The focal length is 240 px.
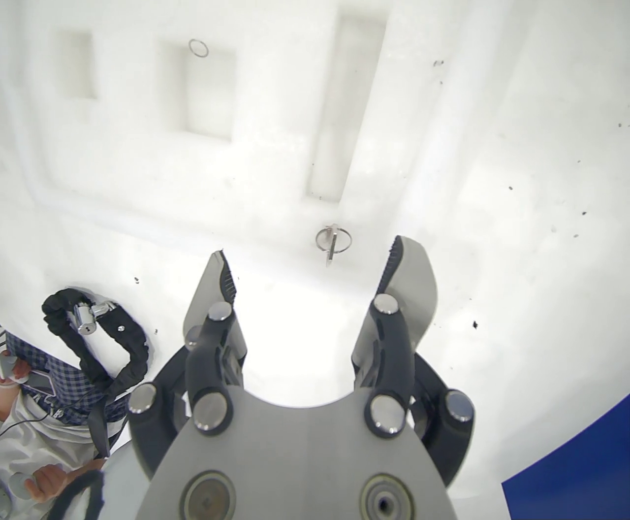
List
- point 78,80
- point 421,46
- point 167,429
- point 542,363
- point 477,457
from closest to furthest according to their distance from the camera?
1. point 167,429
2. point 421,46
3. point 78,80
4. point 542,363
5. point 477,457

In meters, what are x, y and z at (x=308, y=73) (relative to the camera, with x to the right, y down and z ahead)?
(0.001, -0.093, 0.121)

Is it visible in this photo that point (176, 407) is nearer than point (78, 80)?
Yes

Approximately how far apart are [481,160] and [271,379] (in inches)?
12.65

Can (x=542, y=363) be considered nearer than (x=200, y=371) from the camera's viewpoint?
No

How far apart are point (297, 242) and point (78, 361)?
53.3 centimetres

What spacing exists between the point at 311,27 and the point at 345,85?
0.104ft

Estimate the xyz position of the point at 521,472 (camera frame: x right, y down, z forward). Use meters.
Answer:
(0.318, 0.328, 0.293)

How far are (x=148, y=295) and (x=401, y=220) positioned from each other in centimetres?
29.2

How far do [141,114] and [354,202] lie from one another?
0.150 m

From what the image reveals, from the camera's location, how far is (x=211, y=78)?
0.436 ft

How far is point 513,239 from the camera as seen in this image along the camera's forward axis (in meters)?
0.163

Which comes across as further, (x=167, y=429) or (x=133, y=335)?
(x=133, y=335)

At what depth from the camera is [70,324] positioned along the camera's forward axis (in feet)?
1.117

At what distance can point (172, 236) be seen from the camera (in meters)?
0.212

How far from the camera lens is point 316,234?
0.156 m

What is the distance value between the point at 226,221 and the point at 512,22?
206mm

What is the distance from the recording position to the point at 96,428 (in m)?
0.574

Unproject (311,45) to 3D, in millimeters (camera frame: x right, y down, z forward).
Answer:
(3, -104, 115)

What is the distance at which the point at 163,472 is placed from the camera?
4.7cm

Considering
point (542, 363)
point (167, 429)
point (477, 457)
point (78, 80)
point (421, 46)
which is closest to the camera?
point (167, 429)

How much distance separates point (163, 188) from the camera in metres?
0.167

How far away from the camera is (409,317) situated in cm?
8.5
